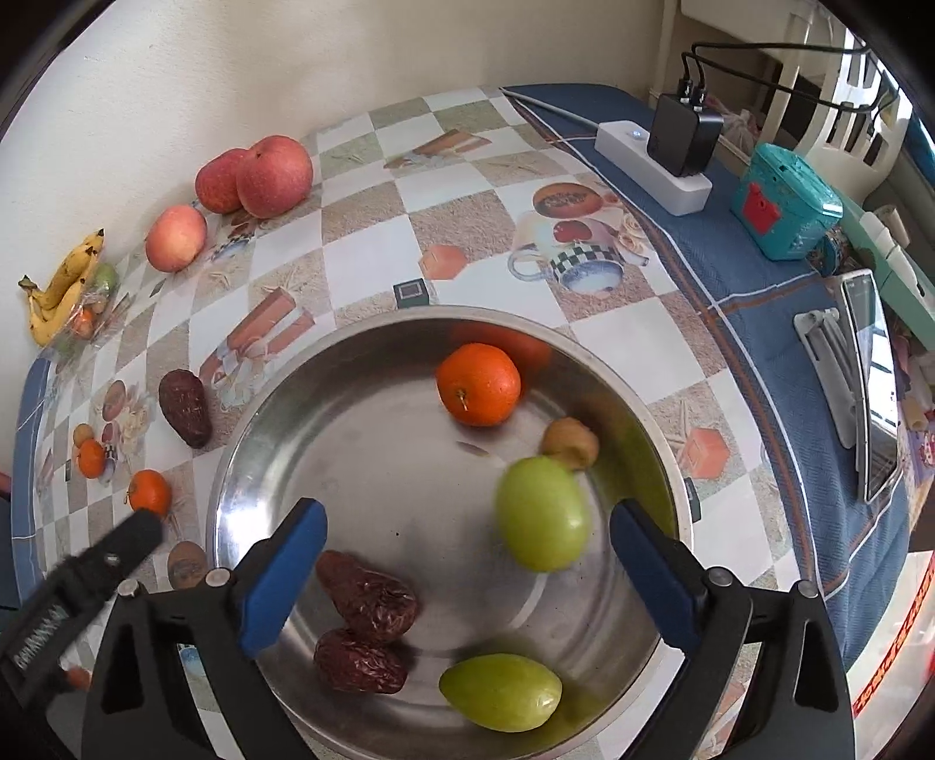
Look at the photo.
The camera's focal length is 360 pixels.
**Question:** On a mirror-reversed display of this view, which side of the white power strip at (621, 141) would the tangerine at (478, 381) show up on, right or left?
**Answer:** right

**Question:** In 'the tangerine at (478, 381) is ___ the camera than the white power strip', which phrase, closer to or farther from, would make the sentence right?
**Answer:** closer to

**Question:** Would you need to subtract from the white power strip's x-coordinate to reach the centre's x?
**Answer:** yes

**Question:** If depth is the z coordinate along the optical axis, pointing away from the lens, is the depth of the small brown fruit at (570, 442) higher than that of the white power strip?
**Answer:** no

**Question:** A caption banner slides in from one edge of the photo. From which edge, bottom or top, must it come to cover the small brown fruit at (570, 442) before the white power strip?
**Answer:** bottom

